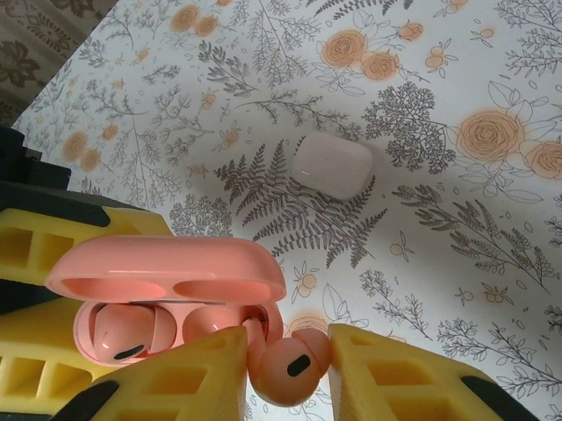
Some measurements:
**What distance is pixel <61, 167> from the camera at? I need it in cm.**
About 14.8 centimetres.

**What distance is the open case located at <168, 267> from the camera at? I need it in cm.**
About 8.1 centimetres.

**What distance is the closed white case located at <333, 163> from the camera at? I need it in cm.**
About 25.7 centimetres.

**What distance is the seated bud located at <118, 335> from the camera at? I need it in cm.**
About 8.9 centimetres.

**What distance is the floral table located at <457, 228> from the camera at? I need it in cm.**
About 23.0 centimetres.

**What distance is pixel <199, 50> from the camera at? I need it in cm.**
About 38.1 centimetres.

**How far away does pixel <388, 244> sit from the point where this was shot? I need it in cm.**
I'd estimate 24.3 centimetres.

